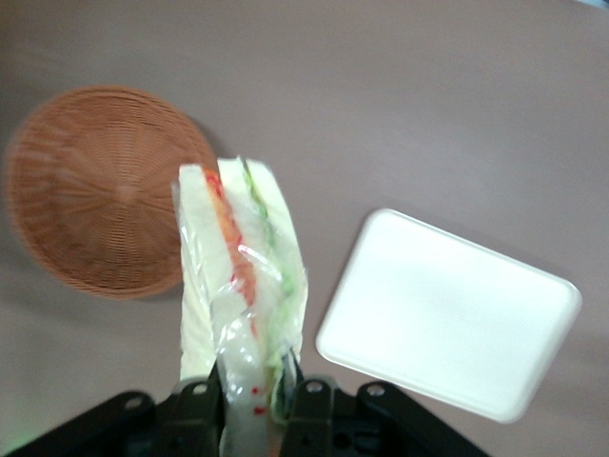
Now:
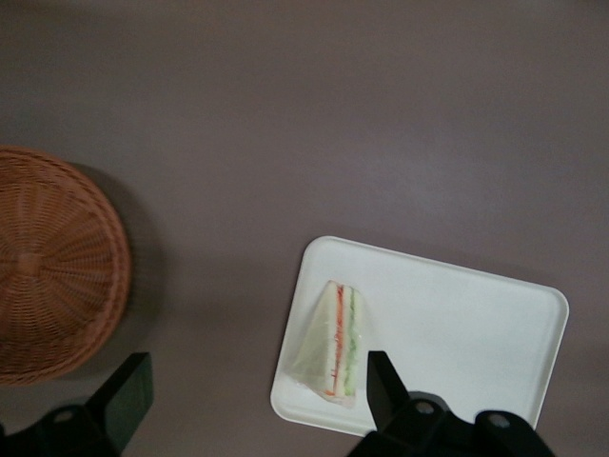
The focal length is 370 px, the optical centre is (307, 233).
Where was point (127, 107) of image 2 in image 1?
[229, 66]
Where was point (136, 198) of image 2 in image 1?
[225, 151]
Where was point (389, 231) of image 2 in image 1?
[441, 213]
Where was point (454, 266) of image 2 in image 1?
[490, 250]
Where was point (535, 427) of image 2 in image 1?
[530, 394]
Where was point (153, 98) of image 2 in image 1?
[254, 62]
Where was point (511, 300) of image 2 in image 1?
[532, 286]
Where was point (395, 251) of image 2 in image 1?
[442, 231]
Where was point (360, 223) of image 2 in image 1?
[417, 201]
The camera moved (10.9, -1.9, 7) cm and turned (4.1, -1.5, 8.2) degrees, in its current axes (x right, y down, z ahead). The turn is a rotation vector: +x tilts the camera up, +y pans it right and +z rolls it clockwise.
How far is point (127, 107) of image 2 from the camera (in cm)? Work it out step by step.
Match in image 1: (229, 66)
Lens distortion: small
Corrected for the turn = (229, 66) rotated by (-4.1, 1.5, -8.2) degrees = (221, 109)
Parallax in x = 221 - 127 = 94 px
Pixels from centre = 221 - 307 = -86 px
Depth = (focal length · move right - pixels from centre · move ahead) / parallax = (370 · 10.9 - (-86) · 7) / 94 = (4033 - (-602)) / 94 = 4635 / 94 = 49.3 cm
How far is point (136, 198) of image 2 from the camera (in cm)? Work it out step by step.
Match in image 1: (225, 151)
Lens distortion: small
Corrected for the turn = (225, 151) rotated by (-4.1, 1.5, -8.2) degrees = (227, 190)
Parallax in x = 227 - 136 = 91 px
Pixels from centre = 227 - 307 = -80 px
Depth = (focal length · move right - pixels from centre · move ahead) / parallax = (370 · 10.9 - (-80) · 7) / 91 = (4033 - (-560)) / 91 = 4593 / 91 = 50.5 cm
